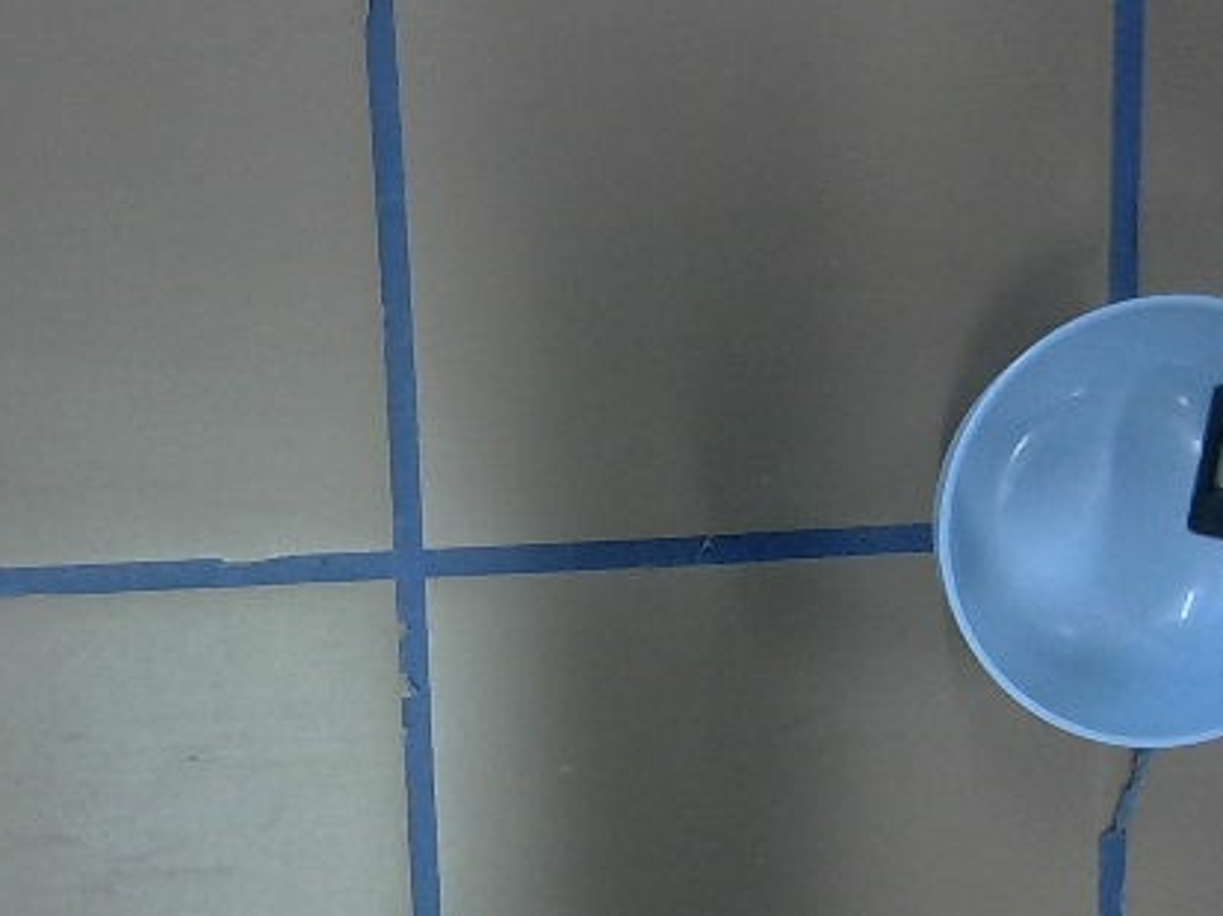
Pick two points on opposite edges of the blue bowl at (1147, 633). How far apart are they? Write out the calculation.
Physical span ≈ 13.3 cm
Edge pixels: (1112, 306), (1147, 745)
Span in pixels = √((1147 − 1112)² + (745 − 306)²) = 440 px
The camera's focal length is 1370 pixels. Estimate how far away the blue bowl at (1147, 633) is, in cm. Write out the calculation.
Depth = focal length × physical span / span in pixels = 1370 × 13.3 / 440 = 41.4 cm
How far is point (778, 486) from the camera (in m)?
0.466
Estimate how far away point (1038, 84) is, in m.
0.446
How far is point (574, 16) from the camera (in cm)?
44.5
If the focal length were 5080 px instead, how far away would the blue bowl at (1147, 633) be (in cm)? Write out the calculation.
Depth = focal length × physical span / span in pixels = 5080 × 13.3 / 440 = 153.6 cm
